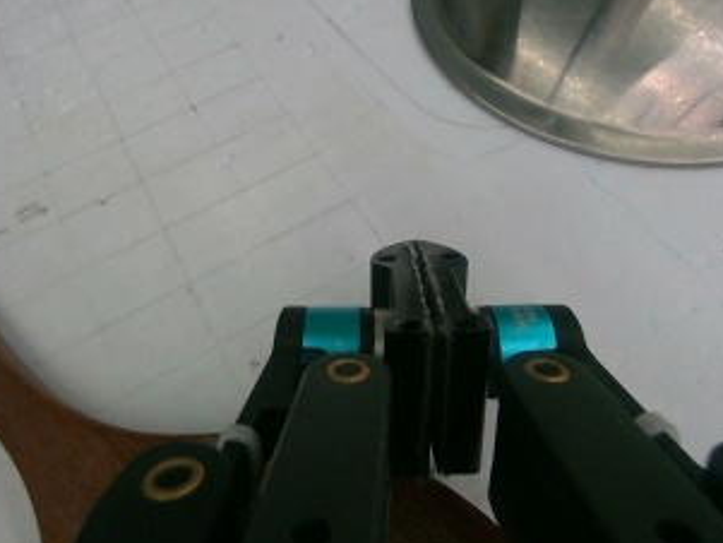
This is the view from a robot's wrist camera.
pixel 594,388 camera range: 0.063 m.
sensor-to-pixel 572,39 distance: 0.160 m.
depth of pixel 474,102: 0.156 m.
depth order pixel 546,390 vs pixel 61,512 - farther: Pixel 61,512.
